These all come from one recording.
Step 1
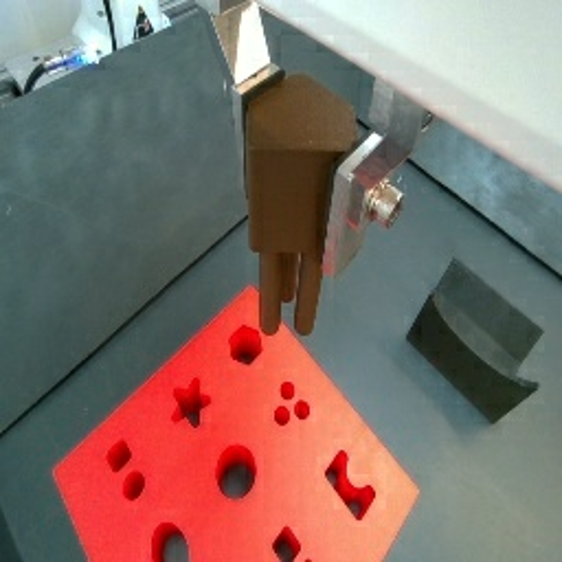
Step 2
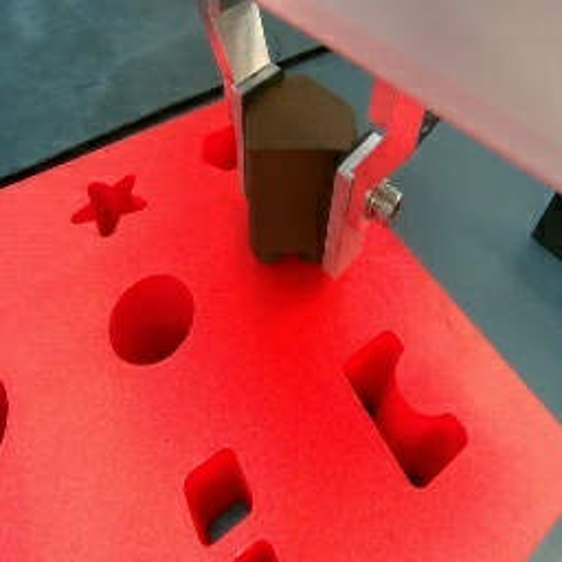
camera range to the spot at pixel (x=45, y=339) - 14.0 centimeters
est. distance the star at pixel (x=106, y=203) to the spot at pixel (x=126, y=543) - 13.8 centimeters
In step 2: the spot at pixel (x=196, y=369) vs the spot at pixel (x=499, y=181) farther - the spot at pixel (x=499, y=181)
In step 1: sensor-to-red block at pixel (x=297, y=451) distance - 31.6 centimeters
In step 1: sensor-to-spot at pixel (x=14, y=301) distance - 35.1 centimeters
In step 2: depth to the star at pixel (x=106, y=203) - 19.3 centimeters
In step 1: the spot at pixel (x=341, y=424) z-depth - 33.0 centimeters
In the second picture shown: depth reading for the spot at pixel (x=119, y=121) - 29.6 centimeters
